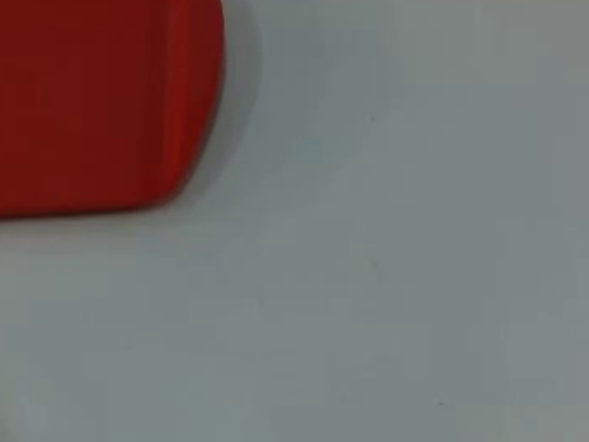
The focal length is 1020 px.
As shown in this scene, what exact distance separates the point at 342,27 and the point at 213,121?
0.116 m

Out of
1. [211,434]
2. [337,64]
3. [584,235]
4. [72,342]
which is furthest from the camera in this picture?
[337,64]

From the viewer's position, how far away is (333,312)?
1.636 ft

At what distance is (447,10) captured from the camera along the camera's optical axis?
2.189ft

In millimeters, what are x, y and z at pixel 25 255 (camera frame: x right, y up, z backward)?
(-141, -18, -533)

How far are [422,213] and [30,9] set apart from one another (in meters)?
0.310

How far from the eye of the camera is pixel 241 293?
50.9 centimetres

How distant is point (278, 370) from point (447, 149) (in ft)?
0.577

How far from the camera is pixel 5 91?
62.7 cm

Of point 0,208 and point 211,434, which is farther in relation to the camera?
point 0,208

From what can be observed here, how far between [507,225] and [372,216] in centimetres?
7.0

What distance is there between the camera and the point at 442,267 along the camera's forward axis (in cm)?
51.6

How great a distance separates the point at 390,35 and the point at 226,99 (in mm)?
115

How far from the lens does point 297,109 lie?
60.6cm

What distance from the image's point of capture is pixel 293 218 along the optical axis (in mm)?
545

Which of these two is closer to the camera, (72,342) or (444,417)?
(444,417)

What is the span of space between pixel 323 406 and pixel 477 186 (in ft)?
0.537

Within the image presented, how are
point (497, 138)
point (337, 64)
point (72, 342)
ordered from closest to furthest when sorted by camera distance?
point (72, 342), point (497, 138), point (337, 64)

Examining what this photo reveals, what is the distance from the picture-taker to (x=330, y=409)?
46.0cm

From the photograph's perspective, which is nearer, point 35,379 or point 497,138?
point 35,379

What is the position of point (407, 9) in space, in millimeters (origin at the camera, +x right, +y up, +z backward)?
(72, 135, -671)

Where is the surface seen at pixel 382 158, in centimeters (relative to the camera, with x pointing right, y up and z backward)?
(4.9, 3.5, -57.5)

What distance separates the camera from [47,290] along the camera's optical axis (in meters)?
0.516
